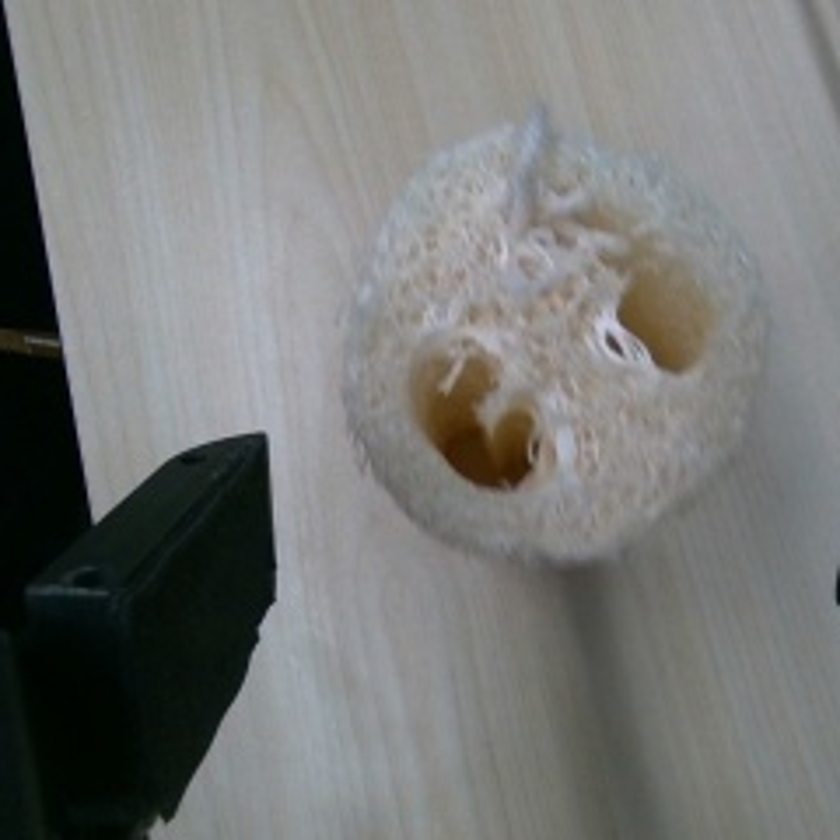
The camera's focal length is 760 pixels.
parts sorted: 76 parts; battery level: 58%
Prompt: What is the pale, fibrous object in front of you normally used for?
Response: It is normally used for scrubbing skin or dishes while washing.

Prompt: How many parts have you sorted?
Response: 76 parts.

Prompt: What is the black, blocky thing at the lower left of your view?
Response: It looks like one of my gripper's fingers.

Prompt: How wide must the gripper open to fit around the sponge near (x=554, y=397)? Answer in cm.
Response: ~5.8 cm

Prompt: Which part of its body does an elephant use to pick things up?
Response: An elephant uses its trunk to pick things up.

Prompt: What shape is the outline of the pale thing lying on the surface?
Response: It is roughly round.

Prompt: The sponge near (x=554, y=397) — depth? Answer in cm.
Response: ~10.6 cm

